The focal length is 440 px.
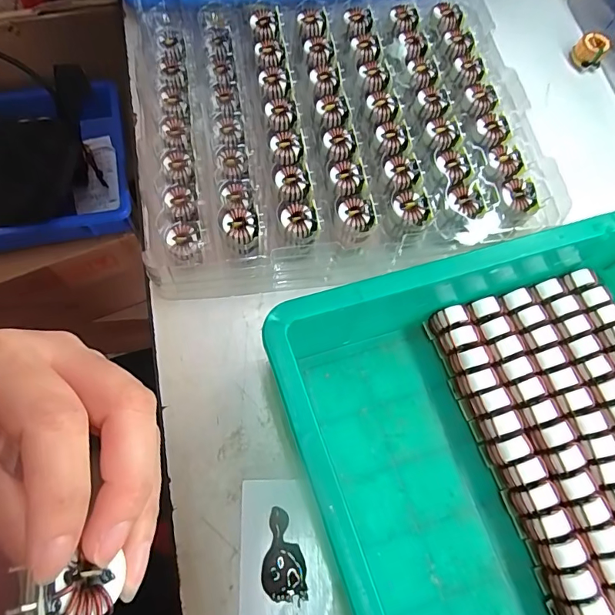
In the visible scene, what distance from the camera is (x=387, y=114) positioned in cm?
34.6

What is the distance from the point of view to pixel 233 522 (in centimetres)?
27.5

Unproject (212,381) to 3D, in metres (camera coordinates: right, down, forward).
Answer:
(-0.066, 0.051, 0.304)

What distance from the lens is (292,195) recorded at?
31.3 centimetres

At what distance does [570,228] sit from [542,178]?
0.227 feet

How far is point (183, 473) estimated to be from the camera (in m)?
0.28

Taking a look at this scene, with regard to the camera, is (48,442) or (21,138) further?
(21,138)

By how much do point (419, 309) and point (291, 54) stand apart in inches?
9.34

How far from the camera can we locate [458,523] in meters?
0.28

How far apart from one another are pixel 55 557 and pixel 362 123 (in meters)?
0.33

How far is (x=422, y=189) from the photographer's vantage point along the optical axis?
32.0 centimetres

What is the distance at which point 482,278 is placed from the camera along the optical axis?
282mm

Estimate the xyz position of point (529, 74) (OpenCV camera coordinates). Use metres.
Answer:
(0.222, -0.234, 0.441)

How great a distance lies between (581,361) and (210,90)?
344 mm

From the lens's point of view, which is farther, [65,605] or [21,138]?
[21,138]

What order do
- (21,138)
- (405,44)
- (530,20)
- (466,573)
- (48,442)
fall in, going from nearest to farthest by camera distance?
(48,442) → (466,573) → (405,44) → (530,20) → (21,138)

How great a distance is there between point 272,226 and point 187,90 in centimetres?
15.1

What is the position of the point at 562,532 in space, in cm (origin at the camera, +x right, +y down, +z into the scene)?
(14.8, 13.1, 26.2)

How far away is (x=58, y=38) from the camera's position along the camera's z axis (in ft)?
1.92

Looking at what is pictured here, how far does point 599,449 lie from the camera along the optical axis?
0.28 metres

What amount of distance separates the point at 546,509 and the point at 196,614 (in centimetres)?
21.4

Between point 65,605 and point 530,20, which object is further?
point 530,20

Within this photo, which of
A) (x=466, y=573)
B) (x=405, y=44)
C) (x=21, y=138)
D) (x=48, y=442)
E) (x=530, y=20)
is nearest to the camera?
(x=48, y=442)
